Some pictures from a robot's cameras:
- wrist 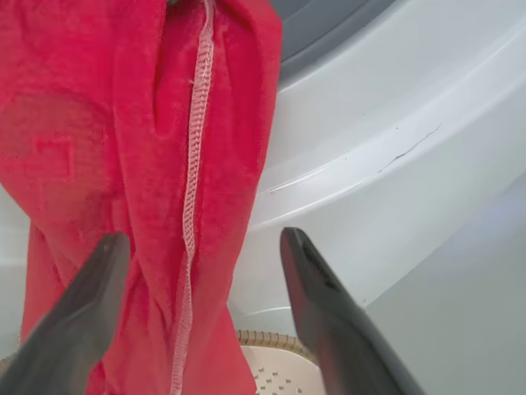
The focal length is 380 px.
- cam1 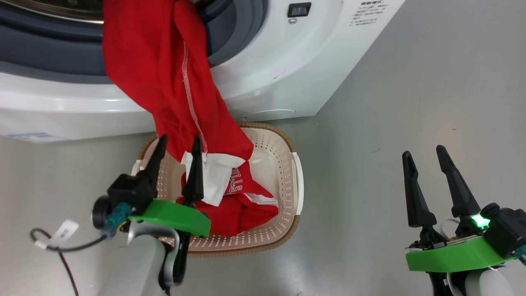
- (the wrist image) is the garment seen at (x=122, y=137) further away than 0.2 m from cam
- No.
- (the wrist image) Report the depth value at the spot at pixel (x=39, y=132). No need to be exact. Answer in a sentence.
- Measured from the camera, the spot at pixel (x=39, y=132) is 0.12 m away.
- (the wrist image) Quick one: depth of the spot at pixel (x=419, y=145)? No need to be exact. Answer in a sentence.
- The spot at pixel (x=419, y=145) lies at roughly 0.21 m from the camera.
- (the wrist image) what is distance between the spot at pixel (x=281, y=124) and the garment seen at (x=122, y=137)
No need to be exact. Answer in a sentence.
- Taking depth into account, the spot at pixel (x=281, y=124) and the garment seen at (x=122, y=137) are 0.09 m apart.
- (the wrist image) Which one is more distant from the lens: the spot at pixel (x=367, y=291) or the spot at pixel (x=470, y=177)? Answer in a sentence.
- Between the spot at pixel (x=367, y=291) and the spot at pixel (x=470, y=177), the greater distance from the camera belongs to the spot at pixel (x=367, y=291).
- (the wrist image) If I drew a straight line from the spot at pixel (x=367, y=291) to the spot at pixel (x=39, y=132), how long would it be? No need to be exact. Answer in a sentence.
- A straight line from the spot at pixel (x=367, y=291) to the spot at pixel (x=39, y=132) would be 0.31 m long.
